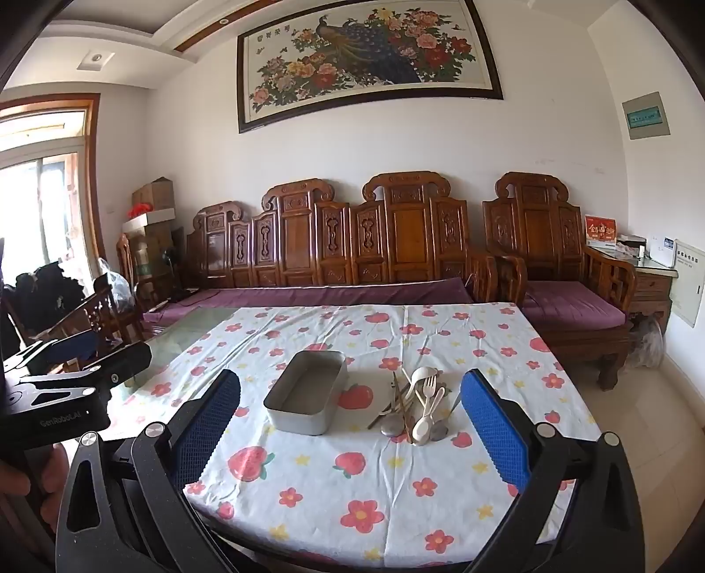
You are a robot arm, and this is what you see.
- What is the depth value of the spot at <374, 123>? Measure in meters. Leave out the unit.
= 1.427
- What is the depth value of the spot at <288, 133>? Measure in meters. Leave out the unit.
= 1.560
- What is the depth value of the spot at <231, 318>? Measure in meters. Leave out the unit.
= 1.008
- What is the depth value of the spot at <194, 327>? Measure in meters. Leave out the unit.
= 0.955
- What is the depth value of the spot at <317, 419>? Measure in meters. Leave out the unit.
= 0.425
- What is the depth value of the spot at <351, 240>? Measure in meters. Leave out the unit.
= 1.618
